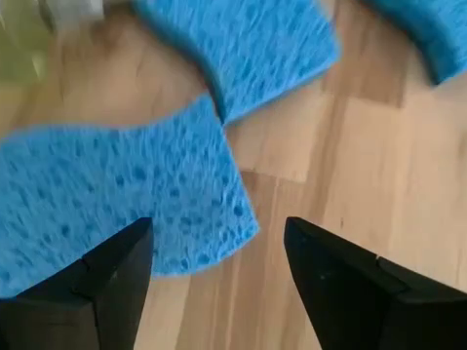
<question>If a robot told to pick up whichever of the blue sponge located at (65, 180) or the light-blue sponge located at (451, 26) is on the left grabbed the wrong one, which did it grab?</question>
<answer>The light-blue sponge</answer>
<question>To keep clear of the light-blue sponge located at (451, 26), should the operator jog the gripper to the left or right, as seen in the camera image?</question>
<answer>Left</answer>
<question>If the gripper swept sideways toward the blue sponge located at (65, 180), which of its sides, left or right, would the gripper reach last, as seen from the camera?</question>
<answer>Left</answer>
